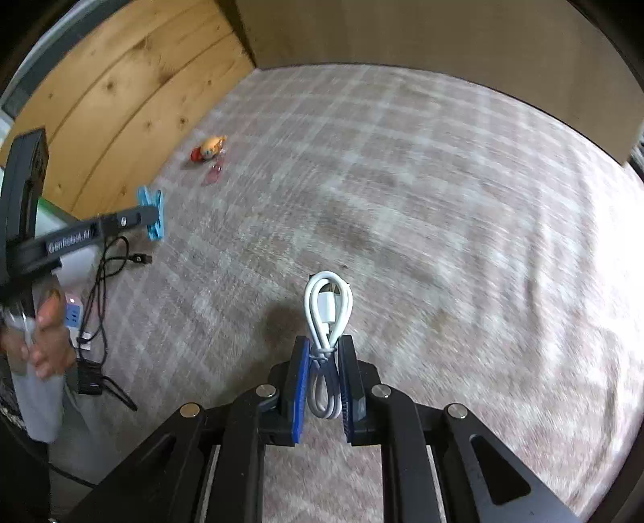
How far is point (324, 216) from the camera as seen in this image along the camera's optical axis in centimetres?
16.9

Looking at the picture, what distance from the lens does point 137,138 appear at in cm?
23.3

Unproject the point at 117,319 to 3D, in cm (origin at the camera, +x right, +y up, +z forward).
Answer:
(-23.8, -4.7, 21.1)

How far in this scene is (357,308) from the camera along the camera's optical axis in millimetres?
144

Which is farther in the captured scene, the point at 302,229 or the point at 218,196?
the point at 218,196

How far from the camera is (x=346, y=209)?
16.6cm

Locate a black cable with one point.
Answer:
[105, 274]

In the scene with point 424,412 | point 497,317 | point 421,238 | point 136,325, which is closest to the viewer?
point 424,412

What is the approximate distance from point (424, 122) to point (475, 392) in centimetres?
21.1

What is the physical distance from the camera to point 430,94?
0.597ft

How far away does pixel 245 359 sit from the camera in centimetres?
15.4

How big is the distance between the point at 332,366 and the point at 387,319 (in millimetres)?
47

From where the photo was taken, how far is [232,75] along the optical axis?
0.296 m

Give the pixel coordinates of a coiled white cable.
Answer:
(328, 310)

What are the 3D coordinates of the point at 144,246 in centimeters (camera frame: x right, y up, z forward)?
(-20.4, 3.7, 22.8)

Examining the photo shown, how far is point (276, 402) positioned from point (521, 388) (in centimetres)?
13.7

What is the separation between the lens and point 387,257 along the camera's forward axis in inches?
5.83

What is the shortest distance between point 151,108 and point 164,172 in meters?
0.112

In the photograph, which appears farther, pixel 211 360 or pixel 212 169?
pixel 212 169
